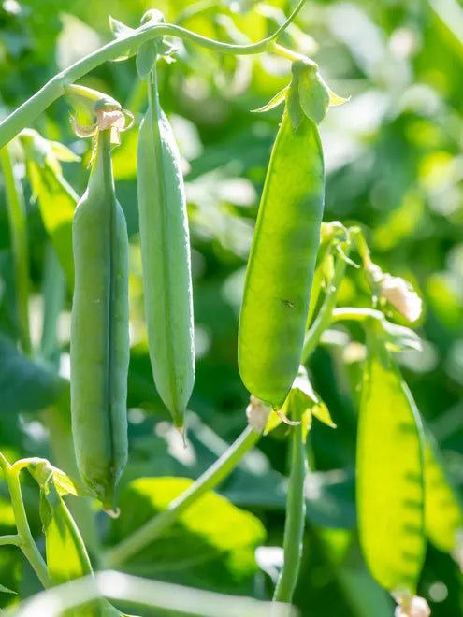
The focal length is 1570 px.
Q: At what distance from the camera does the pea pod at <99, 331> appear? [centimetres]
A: 34.3 centimetres
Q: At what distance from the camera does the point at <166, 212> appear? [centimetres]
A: 35.0 centimetres
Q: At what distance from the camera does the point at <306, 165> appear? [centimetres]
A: 35.0 centimetres
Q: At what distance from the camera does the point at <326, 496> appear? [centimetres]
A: 51.4 centimetres
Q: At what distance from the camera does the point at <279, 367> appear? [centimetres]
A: 35.5 centimetres
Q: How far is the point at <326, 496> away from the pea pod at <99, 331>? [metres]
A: 0.189 metres
